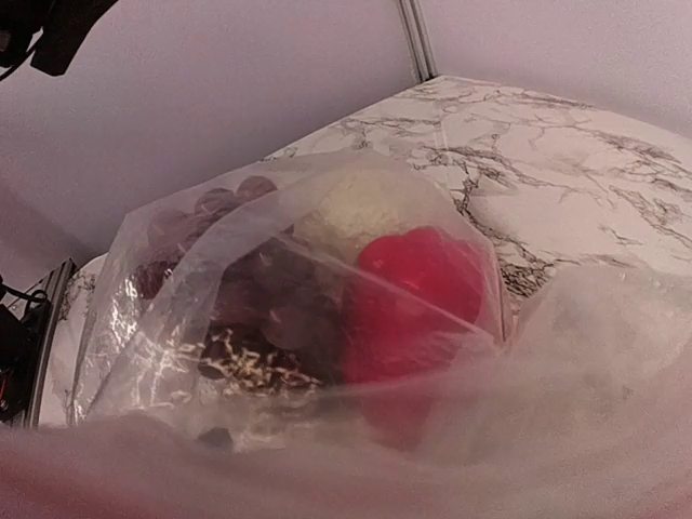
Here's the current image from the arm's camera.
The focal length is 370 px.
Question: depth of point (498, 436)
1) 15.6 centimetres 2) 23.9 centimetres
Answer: 1

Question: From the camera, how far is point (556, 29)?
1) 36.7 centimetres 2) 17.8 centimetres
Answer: 1

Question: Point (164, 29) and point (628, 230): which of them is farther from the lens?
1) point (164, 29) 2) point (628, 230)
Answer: 1

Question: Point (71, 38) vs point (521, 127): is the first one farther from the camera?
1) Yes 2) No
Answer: 2

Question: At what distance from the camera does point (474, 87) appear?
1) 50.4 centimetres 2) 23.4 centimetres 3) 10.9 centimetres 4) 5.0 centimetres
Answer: 1

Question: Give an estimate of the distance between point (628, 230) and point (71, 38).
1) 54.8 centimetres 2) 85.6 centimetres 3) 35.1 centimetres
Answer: 3

